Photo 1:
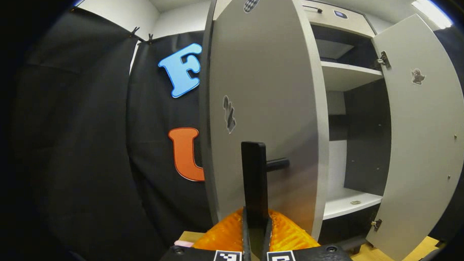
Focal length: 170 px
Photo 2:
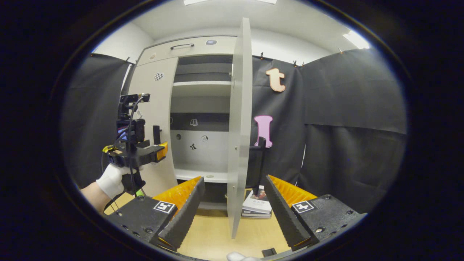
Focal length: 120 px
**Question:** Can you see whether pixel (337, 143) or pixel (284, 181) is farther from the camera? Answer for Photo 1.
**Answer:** My answer is pixel (337, 143).

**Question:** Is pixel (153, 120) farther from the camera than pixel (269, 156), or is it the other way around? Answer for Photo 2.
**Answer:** Pixel (269, 156).

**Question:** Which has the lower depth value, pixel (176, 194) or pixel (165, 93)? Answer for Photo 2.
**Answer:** The closer one is pixel (176, 194).

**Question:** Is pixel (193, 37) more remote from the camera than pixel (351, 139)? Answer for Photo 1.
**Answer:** Yes.

